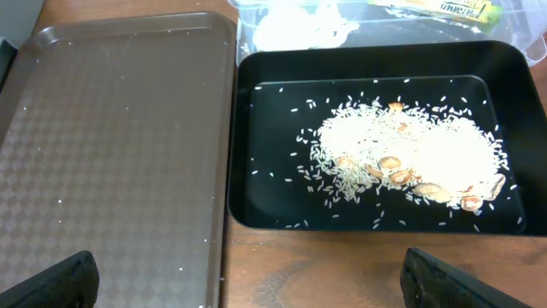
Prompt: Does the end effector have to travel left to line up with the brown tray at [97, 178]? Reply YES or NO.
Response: YES.

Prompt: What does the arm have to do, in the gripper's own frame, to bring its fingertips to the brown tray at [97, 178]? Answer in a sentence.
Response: Go 16.2 centimeters left, 8.3 centimeters down and 22.8 centimeters forward.

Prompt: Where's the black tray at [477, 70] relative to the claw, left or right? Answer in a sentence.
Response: Pretty sure it's right.

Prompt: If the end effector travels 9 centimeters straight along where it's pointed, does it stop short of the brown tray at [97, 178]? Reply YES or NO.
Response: YES.

